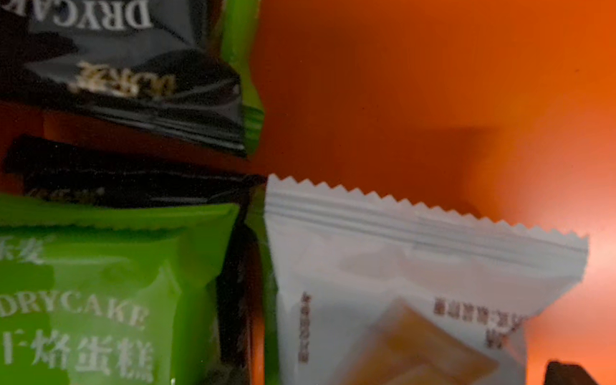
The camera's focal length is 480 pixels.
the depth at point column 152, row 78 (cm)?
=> around 8.0 cm
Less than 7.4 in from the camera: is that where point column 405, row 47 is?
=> yep
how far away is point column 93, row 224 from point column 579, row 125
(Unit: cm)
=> around 9.8 cm
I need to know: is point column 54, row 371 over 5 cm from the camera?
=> yep
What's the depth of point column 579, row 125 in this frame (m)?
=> around 0.098 m
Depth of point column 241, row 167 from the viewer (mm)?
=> around 114 mm
